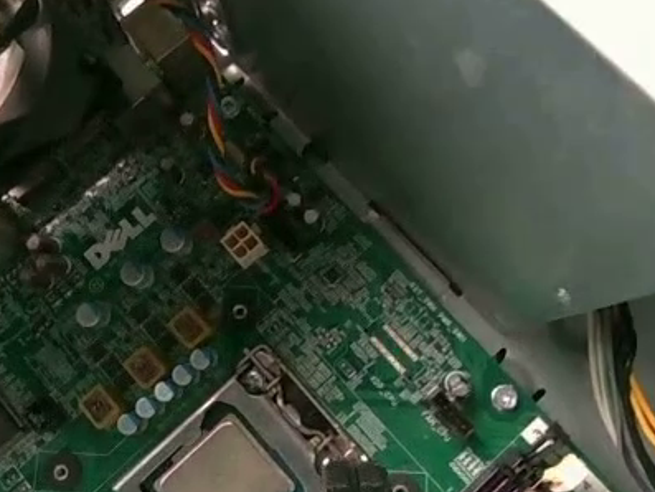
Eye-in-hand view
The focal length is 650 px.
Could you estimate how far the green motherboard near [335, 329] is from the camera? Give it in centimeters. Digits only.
21.1
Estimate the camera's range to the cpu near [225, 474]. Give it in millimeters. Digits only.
197
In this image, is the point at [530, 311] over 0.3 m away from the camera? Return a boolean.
False
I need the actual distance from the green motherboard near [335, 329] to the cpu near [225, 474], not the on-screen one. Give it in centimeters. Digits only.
5.6
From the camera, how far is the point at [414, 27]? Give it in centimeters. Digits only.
10.8
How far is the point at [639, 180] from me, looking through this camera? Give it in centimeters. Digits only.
8.7
